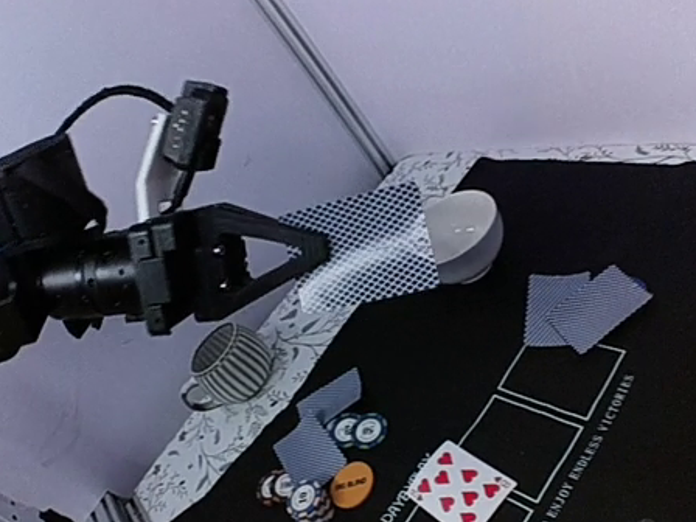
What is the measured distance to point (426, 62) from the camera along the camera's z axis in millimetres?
713

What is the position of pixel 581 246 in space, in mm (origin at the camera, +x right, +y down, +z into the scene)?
(240, -17, 510)

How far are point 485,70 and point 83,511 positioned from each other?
876mm

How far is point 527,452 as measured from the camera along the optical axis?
1.265 feet

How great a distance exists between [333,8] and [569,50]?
36.7 cm

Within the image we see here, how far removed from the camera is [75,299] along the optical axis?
1.029ft

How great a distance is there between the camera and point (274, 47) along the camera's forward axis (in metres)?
0.82

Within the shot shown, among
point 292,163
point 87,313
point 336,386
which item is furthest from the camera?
point 292,163

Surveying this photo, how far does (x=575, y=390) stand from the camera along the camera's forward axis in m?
0.40

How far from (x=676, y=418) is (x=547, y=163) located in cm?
40.5

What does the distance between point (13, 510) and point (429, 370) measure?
1.565 feet

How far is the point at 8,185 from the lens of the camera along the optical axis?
28.0cm

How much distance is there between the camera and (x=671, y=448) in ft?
1.02

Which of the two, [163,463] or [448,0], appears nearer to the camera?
[448,0]

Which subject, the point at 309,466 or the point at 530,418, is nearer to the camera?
the point at 530,418

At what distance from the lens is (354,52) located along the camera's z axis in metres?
0.79

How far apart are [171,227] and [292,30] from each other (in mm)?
650

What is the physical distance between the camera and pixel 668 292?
1.323ft

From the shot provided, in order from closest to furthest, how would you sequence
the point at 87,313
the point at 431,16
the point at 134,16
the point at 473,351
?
the point at 87,313, the point at 473,351, the point at 431,16, the point at 134,16

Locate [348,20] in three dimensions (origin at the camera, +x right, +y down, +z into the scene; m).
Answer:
(-0.004, -0.359, 0.741)

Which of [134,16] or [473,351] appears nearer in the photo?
[473,351]

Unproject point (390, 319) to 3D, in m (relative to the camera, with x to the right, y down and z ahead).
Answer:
(0.050, 0.068, 0.614)

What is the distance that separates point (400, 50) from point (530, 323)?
45.3 cm
